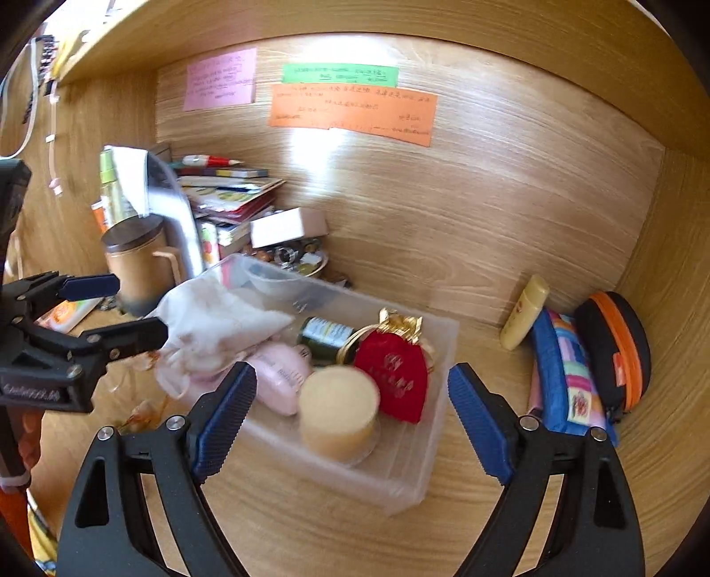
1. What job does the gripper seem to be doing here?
Sorting or picking up desk items
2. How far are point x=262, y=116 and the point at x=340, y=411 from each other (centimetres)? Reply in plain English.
The straight-line distance between point x=262, y=116 and the point at x=340, y=411 is 35.7 centimetres.
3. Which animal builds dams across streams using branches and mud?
The beaver
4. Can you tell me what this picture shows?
A robotic gripper reaches toward a clear plastic bin of small items on a wooden desk, with books, a mug, pouches and paper notes around it.
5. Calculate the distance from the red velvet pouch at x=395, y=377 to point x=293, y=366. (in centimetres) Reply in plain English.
Going straight from the red velvet pouch at x=395, y=377 to point x=293, y=366 covers 8.1 centimetres.
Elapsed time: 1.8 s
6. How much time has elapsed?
1.8 seconds
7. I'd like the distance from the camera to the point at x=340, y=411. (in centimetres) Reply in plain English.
Relative to the camera, the point at x=340, y=411 sits at a depth of 16.6 centimetres.
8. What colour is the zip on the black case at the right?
The zip on the black case is orange.
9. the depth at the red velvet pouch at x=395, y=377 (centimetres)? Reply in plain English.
From where the picture was taken, the red velvet pouch at x=395, y=377 is about 21.3 centimetres away.
